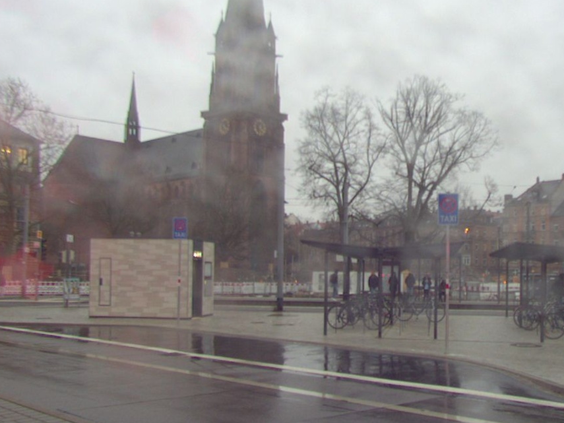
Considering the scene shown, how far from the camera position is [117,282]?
79.6ft

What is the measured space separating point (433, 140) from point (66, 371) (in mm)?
55278

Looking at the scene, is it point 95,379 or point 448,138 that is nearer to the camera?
point 95,379

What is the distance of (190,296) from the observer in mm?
23960

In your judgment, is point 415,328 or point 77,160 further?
point 77,160

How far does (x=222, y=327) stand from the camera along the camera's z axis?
21014 mm

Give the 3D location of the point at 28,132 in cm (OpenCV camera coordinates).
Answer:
(-2411, -722, 6774)

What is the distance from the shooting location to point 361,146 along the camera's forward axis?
6906 centimetres

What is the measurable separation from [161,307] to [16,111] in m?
55.4

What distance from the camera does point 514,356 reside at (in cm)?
1289

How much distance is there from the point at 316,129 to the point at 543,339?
49741 millimetres

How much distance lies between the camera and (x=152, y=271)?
946 inches

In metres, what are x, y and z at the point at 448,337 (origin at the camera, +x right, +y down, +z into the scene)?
(4.67, 3.43, 17.87)

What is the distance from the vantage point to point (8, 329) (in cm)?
2085

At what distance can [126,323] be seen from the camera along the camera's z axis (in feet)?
78.5

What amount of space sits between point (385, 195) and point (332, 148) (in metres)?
7.35

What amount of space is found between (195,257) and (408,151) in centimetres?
4430

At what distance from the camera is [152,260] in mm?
24044

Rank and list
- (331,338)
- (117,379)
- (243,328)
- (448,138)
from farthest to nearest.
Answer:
1. (448,138)
2. (117,379)
3. (243,328)
4. (331,338)

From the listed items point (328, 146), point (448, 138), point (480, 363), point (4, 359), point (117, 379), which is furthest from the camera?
point (328, 146)

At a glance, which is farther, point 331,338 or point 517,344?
point 331,338

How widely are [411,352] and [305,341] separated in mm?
3185

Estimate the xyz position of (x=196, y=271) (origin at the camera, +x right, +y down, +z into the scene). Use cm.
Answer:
(-312, 220, 2508)
